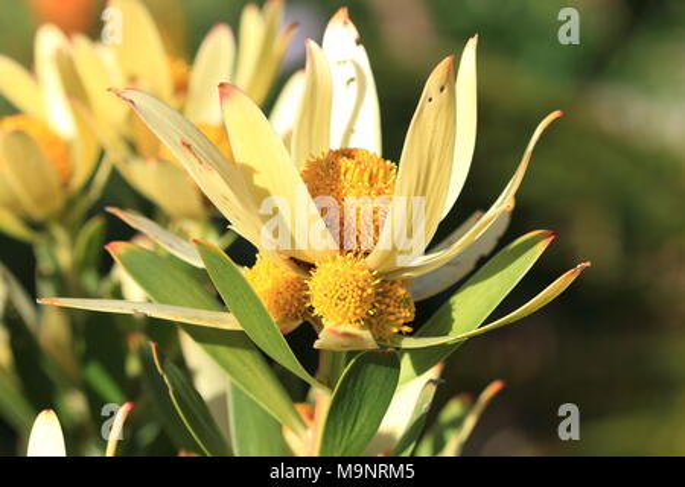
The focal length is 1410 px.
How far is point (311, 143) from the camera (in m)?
0.302
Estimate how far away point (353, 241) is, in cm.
28.0
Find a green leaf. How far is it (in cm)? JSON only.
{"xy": [212, 340], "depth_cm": 29.2}
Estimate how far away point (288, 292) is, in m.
0.286
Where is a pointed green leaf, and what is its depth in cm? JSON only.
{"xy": [152, 311], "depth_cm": 26.9}
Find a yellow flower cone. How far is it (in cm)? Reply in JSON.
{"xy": [344, 171], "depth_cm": 28.3}
